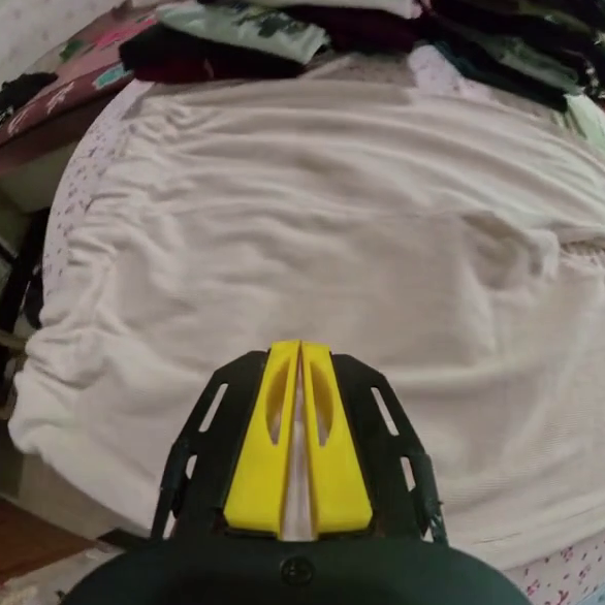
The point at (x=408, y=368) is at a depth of 0.162 metres.
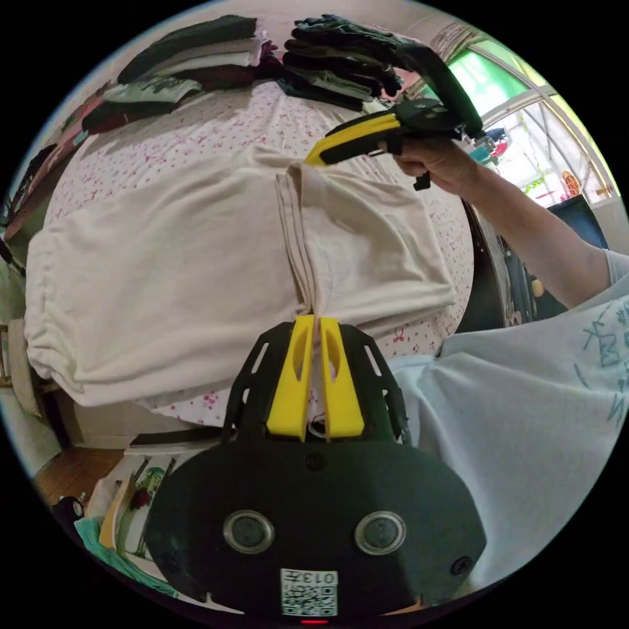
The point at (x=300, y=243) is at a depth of 0.171 metres.
